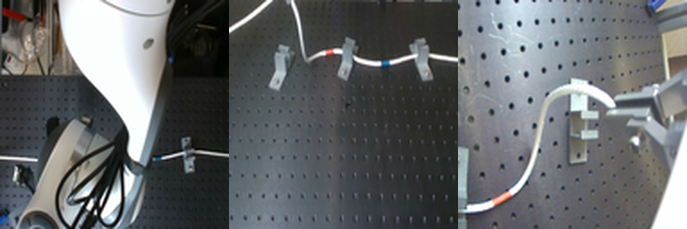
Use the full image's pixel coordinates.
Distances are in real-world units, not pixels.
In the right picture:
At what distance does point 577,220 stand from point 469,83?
0.204 m

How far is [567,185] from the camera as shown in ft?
0.840

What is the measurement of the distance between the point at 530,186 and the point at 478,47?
5.51 inches

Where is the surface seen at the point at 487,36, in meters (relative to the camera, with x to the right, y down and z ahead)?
(-0.099, -0.068, 0.193)

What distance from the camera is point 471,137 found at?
0.605ft

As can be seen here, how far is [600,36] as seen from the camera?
0.289 meters

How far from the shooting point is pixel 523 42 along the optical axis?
0.218m

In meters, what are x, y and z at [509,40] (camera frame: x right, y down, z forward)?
(-0.078, -0.068, 0.208)

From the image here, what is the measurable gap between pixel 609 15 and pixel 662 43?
18.9 centimetres

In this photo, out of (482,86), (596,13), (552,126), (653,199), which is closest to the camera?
(482,86)

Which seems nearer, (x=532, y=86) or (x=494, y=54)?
(x=494, y=54)

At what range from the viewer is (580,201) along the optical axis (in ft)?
0.888

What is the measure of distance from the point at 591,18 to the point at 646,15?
16.7cm

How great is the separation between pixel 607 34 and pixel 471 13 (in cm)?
20.9

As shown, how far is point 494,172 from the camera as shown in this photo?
19.9 cm

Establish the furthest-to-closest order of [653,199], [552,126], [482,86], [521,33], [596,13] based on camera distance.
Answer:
[653,199] > [596,13] > [552,126] > [521,33] > [482,86]

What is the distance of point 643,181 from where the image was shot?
358mm

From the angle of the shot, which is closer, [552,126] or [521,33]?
[521,33]

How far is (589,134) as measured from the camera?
0.241 m

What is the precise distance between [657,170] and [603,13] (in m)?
0.279

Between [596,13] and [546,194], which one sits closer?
[546,194]

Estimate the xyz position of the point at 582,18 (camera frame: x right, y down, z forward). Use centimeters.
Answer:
(1.2, -11.1, 27.1)

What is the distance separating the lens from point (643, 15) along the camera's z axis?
1.182 feet
